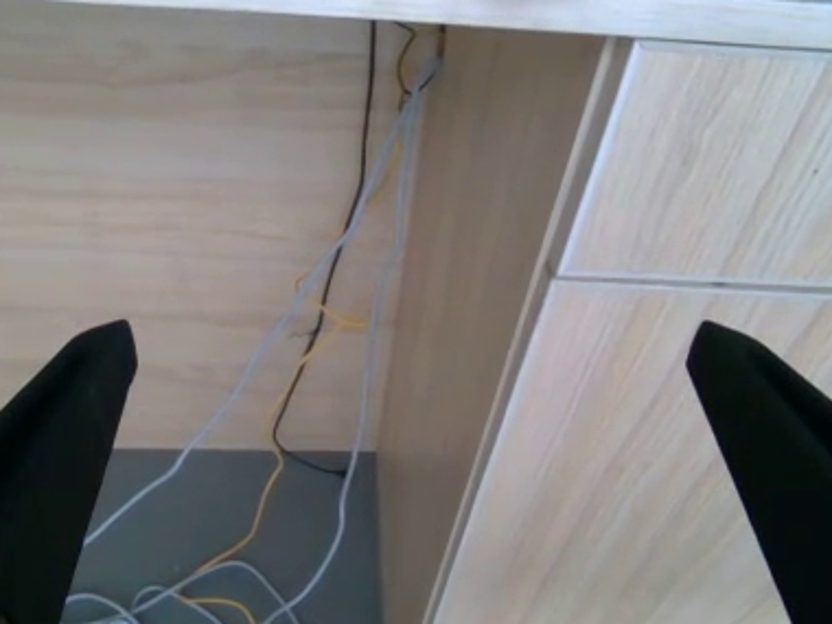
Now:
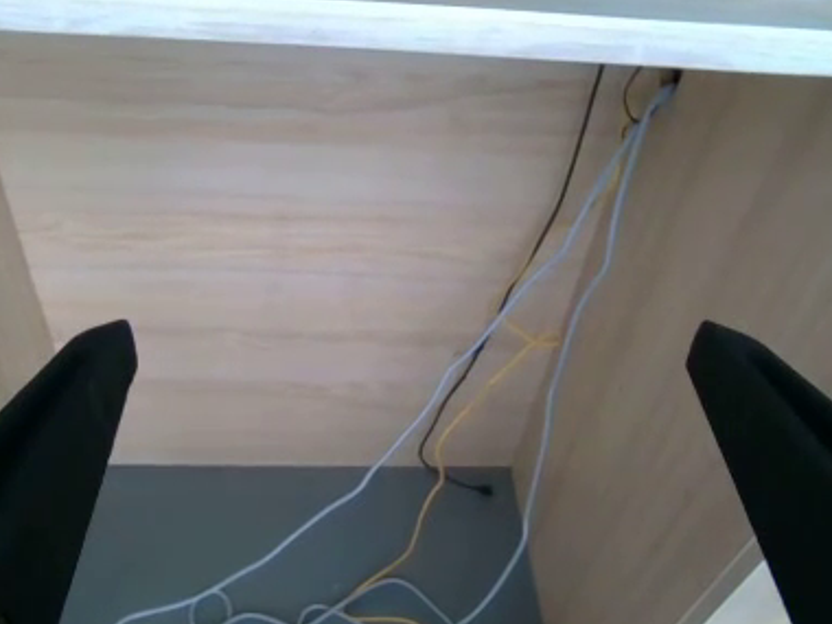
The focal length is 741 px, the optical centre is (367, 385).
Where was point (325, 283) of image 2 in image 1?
[144, 261]
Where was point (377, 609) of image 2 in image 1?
[213, 591]
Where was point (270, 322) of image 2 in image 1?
[98, 301]
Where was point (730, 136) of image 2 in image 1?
[460, 106]
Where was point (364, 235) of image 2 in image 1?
[173, 212]
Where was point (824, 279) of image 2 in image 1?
[491, 246]
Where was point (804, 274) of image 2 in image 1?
[483, 243]
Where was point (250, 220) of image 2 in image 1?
[54, 196]
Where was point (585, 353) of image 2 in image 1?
[401, 334]
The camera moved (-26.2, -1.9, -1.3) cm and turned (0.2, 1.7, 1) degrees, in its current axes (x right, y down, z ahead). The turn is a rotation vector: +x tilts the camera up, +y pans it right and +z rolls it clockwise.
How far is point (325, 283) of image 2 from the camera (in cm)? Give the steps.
Match in image 1: (144, 261)
Lens distortion: small
With the camera's turn undone = (144, 261) rotated by (-0.2, -1.7, -1) degrees = (118, 267)
Shift in x = 118 - 325 = -207 px
Pixels from centre = 118 - 367 = -249 px
Depth = (focal length * move right - pixels from centre * move ahead) / shift = (741 * (-26.2) - (-249) * (-1.3)) / (-207) = (-19414.2 - 323.7) / (-207) = -19737.9 / (-207) = 95.4 cm
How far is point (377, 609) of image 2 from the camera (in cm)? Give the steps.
Match in image 1: (213, 591)
Lens distortion: small
With the camera's turn undone = (213, 591) rotated by (-0.2, -1.7, -1) degrees = (193, 598)
Shift in x = 193 - 377 = -184 px
Pixels from centre = 193 - 367 = -174 px
Depth = (focal length * move right - pixels from centre * move ahead) / shift = (741 * (-26.2) - (-174) * (-1.3)) / (-184) = (-19414.2 - 226.2) / (-184) = -19640.4 / (-184) = 106.7 cm
